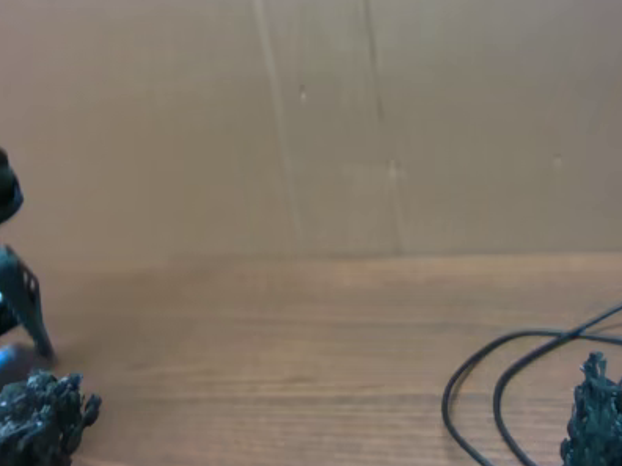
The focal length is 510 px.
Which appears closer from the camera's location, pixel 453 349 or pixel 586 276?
pixel 453 349

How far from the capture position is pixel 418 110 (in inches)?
23.45

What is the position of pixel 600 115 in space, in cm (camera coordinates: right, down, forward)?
(30.8, -12.5, 52.4)

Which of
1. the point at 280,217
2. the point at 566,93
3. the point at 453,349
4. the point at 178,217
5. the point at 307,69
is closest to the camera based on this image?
the point at 453,349

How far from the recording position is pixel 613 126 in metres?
0.523

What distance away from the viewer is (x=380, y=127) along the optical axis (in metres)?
0.621

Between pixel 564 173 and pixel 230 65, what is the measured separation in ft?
1.418

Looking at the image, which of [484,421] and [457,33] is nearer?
[484,421]

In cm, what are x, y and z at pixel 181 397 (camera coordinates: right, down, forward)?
(-12.0, 15.3, 48.4)

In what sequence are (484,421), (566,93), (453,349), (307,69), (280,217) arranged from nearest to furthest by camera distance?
(484,421)
(453,349)
(566,93)
(307,69)
(280,217)

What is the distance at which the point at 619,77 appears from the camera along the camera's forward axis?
0.504 metres

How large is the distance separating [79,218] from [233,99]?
0.381 metres

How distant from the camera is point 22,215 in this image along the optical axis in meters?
0.926

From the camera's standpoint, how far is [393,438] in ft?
1.257

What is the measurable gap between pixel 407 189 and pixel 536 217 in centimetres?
15.6

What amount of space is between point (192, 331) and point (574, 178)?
46.7cm

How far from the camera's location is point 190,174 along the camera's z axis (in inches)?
29.69

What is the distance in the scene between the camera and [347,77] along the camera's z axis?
24.11 inches

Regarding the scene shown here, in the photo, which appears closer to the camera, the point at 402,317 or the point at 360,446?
the point at 360,446

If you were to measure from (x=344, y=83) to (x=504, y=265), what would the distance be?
0.290 m

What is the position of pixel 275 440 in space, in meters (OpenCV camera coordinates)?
(-0.027, 0.162, 0.407)

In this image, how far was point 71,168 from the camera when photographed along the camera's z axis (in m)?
0.837

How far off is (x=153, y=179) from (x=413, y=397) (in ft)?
1.749
